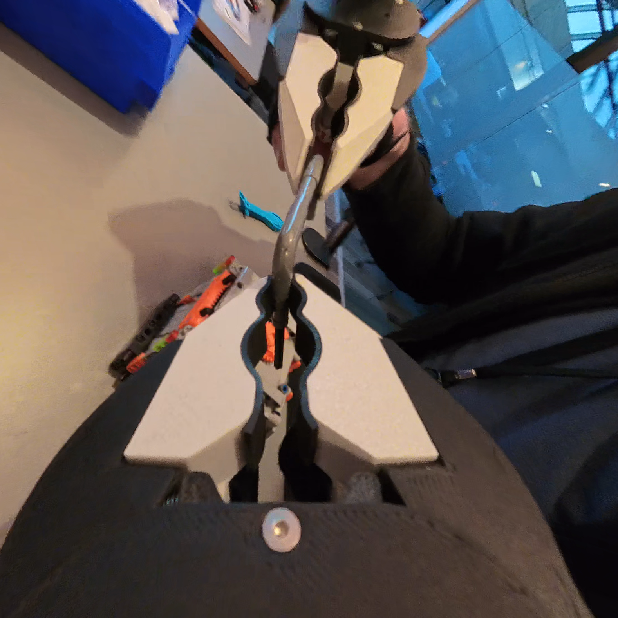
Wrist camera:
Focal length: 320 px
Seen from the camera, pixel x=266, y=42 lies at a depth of 1.642 m.
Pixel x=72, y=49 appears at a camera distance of 0.263 m.
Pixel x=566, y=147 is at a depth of 2.438 m.
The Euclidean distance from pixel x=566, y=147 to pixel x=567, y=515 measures 3.019 m.
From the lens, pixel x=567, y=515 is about 0.257 m away.
